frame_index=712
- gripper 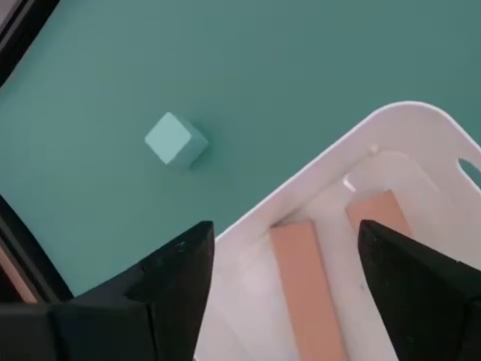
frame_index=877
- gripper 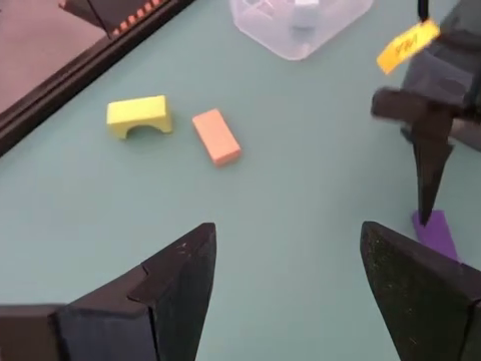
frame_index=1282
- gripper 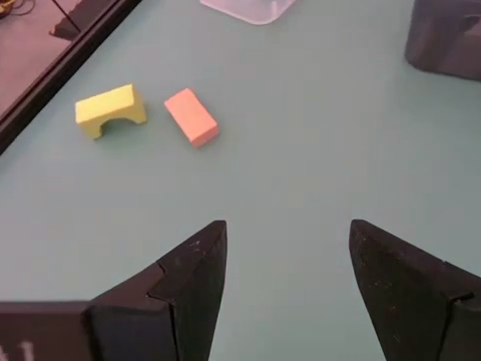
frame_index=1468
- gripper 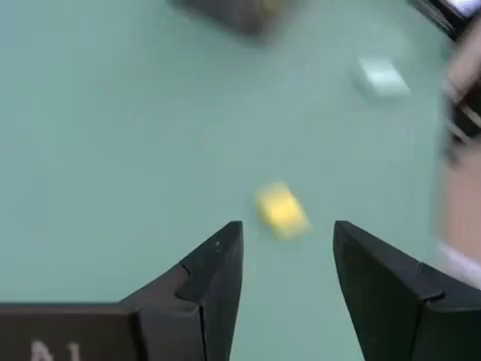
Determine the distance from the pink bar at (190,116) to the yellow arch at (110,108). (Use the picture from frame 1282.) 79 mm
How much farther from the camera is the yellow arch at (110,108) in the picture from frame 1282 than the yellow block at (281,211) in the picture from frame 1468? 42 mm
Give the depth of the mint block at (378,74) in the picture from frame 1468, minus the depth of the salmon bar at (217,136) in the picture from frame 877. 69 mm
